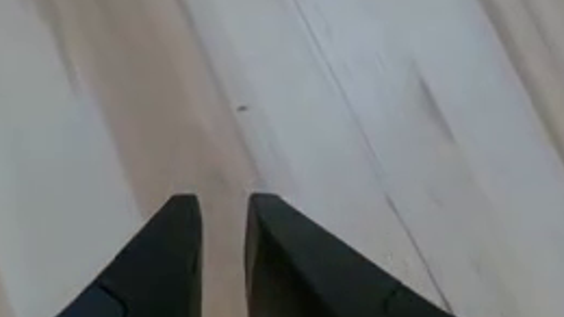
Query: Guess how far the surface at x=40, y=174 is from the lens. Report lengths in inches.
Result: 7.7 in
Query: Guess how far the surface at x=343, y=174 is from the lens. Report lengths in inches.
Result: 7.9 in
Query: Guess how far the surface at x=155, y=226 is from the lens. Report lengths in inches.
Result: 3.6 in
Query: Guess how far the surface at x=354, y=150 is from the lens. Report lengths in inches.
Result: 7.9 in
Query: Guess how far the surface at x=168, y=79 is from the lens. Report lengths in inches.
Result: 7.9 in
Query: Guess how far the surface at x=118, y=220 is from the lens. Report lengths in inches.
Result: 7.7 in
